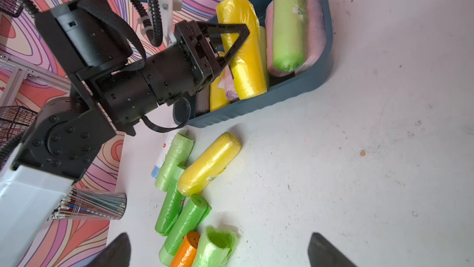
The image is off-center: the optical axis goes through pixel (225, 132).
Report x, y, z in cm for the pale green roll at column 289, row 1, relative to the camera, with axes x right, y down, z forward. (10.9, -18.7, 30.1)
